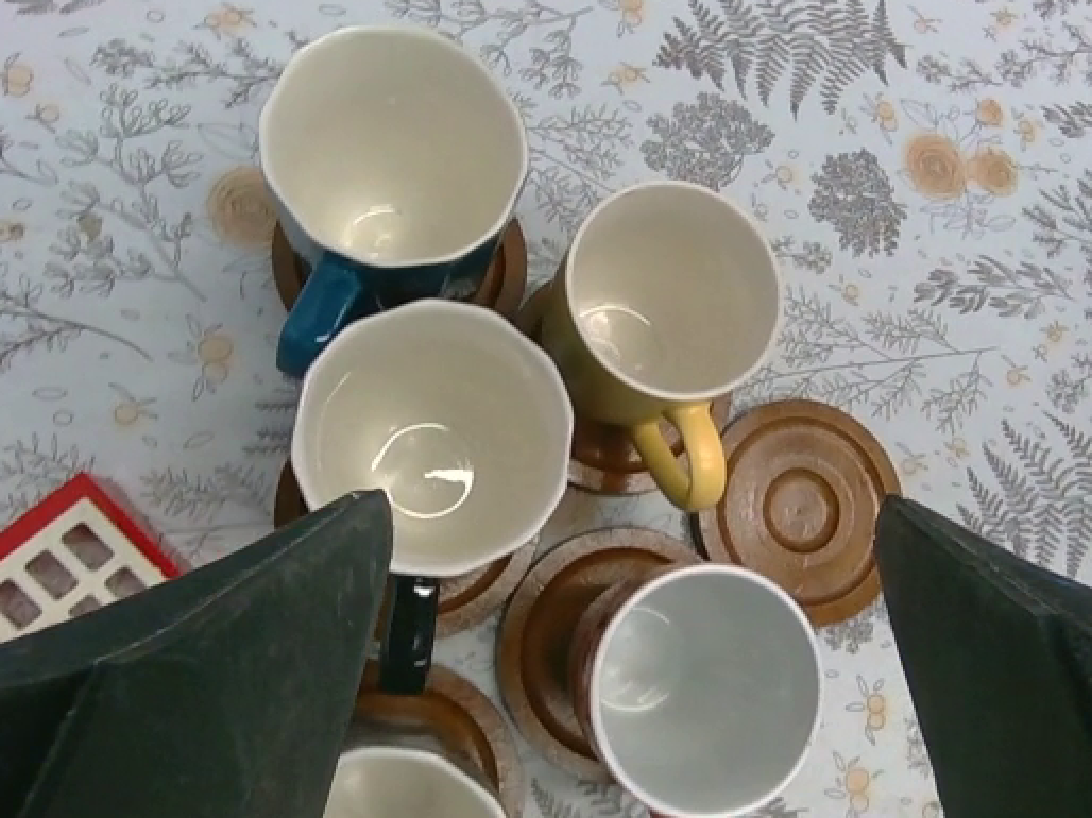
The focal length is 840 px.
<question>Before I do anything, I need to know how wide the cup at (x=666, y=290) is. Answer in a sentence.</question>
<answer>Width-wise, the cup at (x=666, y=290) comes in at 7.6 cm.</answer>
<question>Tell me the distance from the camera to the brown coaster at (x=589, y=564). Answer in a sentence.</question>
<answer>In camera coordinates, the brown coaster at (x=589, y=564) has a depth of 36.7 cm.</answer>
